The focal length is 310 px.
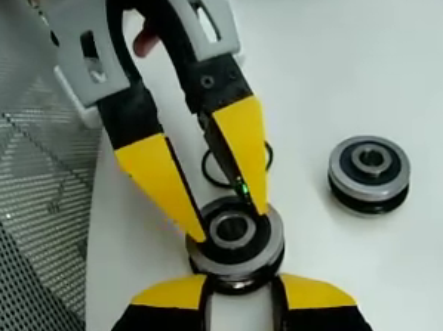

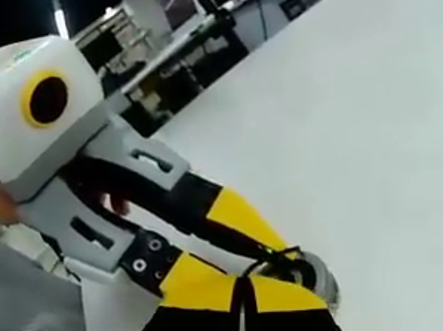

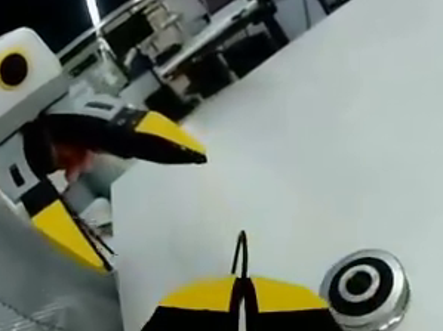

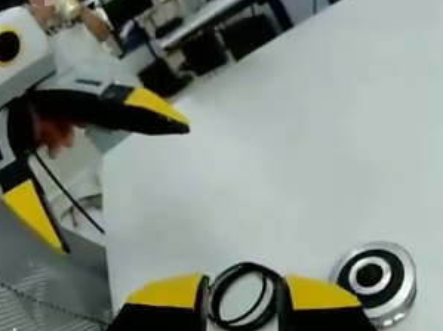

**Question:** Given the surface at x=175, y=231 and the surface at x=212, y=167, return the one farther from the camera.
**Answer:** The surface at x=212, y=167

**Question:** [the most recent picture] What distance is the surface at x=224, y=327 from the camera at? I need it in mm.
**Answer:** 165 mm

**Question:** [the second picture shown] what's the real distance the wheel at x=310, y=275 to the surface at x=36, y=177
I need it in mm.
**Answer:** 139 mm

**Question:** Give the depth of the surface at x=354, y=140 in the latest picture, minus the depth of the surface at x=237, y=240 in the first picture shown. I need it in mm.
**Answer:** 107 mm

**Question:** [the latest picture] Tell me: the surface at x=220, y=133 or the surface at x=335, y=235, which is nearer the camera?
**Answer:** The surface at x=335, y=235

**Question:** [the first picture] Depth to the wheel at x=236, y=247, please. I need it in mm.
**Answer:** 122 mm

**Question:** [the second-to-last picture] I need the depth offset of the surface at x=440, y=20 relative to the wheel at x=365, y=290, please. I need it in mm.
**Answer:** 174 mm

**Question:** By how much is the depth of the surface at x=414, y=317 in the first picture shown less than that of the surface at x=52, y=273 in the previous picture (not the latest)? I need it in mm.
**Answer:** 176 mm

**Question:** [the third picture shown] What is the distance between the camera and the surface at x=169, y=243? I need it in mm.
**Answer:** 288 mm

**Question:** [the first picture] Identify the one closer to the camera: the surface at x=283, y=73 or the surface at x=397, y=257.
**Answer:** The surface at x=397, y=257

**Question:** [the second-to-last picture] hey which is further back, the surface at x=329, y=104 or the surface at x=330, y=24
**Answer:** The surface at x=330, y=24

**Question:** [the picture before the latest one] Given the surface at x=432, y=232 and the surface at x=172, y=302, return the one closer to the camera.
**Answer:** The surface at x=172, y=302

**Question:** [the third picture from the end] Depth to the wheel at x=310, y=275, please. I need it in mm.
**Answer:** 133 mm

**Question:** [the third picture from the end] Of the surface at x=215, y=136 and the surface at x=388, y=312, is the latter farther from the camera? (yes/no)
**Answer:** No

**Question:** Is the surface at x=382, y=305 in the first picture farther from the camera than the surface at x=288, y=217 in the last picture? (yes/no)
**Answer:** No

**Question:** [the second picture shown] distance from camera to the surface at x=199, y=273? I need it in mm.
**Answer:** 131 mm

